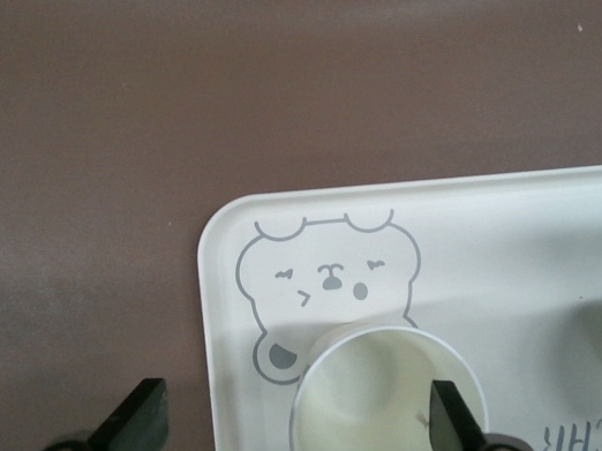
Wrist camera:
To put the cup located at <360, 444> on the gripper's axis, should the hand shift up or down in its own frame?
down
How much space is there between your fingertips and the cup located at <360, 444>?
93 mm
